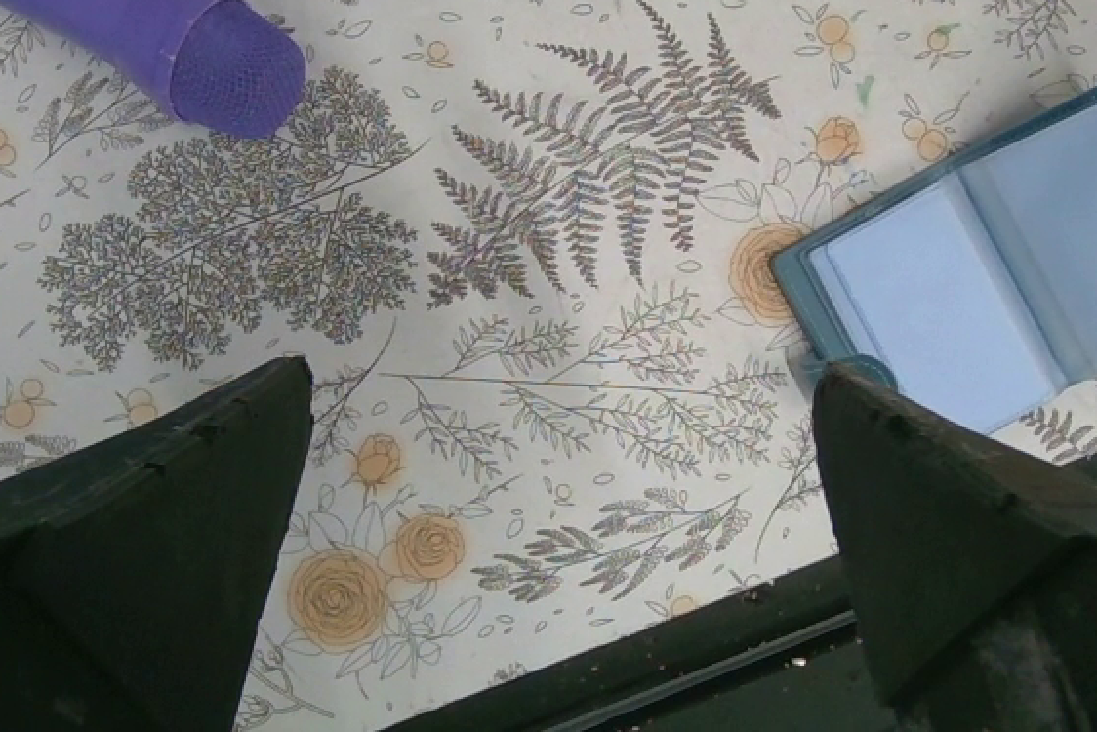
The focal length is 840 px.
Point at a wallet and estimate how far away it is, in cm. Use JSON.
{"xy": [1055, 262], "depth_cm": 31.3}
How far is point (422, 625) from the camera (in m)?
0.327
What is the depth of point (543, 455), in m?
0.329
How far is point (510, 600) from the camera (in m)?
0.328
